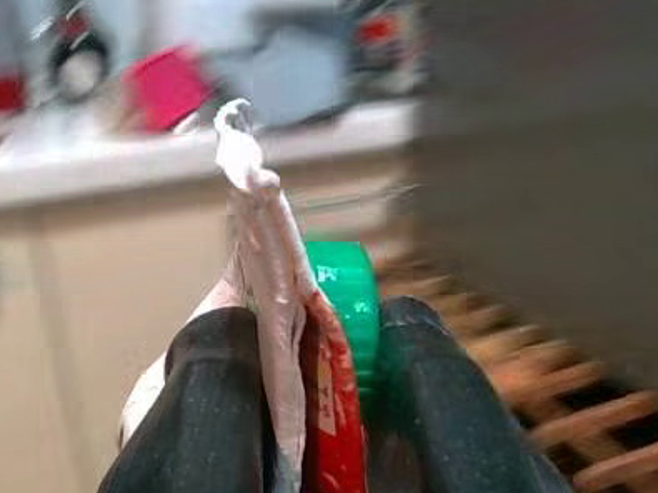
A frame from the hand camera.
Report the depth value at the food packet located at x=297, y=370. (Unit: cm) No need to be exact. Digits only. 7
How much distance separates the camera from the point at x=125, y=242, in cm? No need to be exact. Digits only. 65
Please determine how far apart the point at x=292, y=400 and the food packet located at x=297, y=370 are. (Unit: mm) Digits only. 3
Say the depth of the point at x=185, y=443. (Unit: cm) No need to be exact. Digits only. 6
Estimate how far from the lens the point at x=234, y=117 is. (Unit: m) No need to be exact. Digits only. 0.09
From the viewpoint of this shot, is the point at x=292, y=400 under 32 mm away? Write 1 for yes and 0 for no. 0
